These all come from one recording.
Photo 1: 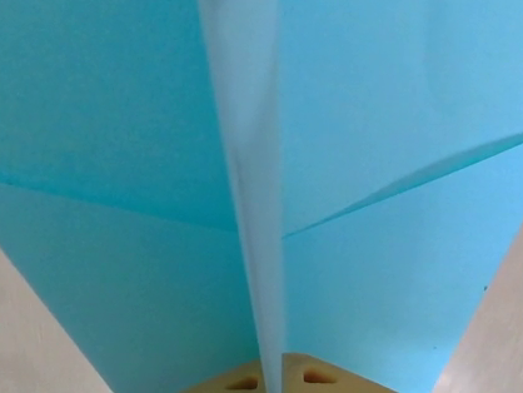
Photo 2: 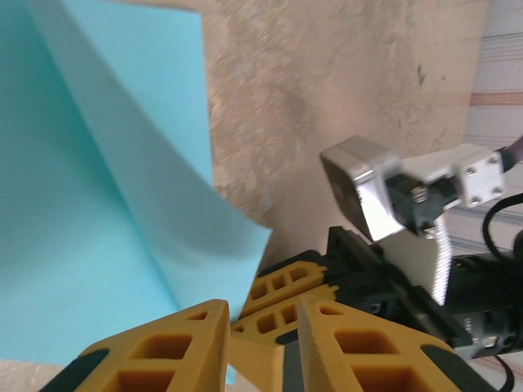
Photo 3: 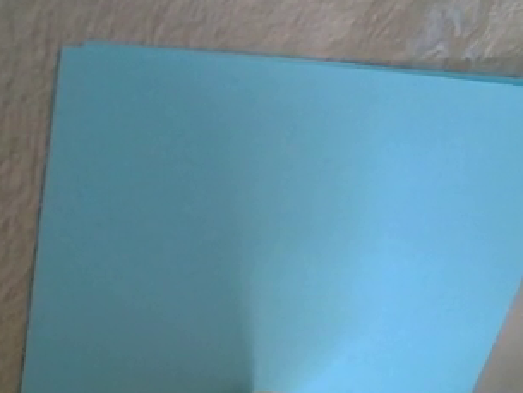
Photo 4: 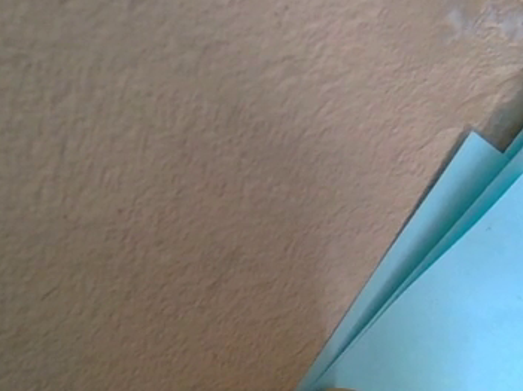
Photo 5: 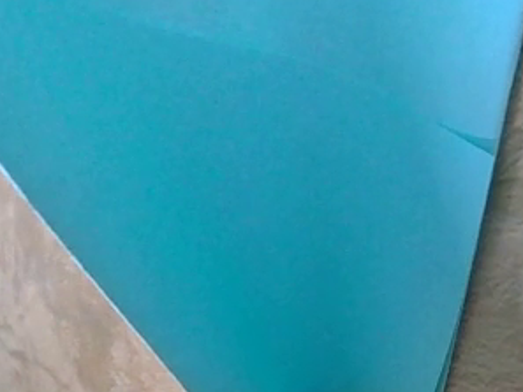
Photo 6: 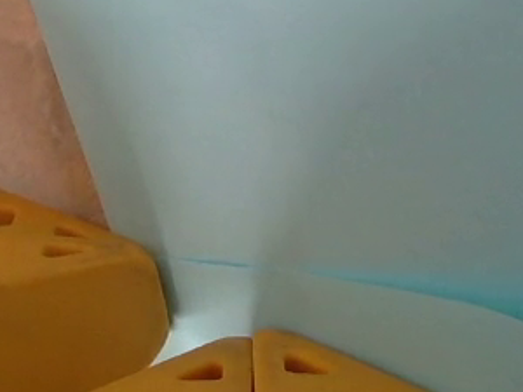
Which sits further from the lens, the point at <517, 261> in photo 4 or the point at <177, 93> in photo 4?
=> the point at <517, 261> in photo 4
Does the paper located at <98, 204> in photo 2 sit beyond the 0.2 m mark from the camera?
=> nope
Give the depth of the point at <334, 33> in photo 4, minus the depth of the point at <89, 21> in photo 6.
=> -0.028 m
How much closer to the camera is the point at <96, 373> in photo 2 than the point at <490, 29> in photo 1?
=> 0.021 m
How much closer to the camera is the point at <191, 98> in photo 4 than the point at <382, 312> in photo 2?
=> 0.084 m
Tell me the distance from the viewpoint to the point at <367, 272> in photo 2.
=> roughly 0.161 m
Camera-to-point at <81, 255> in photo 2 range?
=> roughly 0.113 m
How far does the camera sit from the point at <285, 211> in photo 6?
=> roughly 0.083 m
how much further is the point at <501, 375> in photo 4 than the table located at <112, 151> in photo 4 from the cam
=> roughly 0.041 m
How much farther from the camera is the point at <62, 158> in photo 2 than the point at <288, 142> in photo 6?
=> 0.025 m
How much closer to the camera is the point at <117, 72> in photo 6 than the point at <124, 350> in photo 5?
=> 0.058 m
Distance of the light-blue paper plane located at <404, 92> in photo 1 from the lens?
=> roughly 0.079 m
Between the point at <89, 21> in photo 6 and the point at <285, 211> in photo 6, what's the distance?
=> roughly 0.040 m
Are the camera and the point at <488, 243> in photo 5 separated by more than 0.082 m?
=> nope
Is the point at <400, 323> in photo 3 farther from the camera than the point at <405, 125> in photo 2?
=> nope
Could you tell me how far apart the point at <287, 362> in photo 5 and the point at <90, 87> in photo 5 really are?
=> roughly 0.037 m
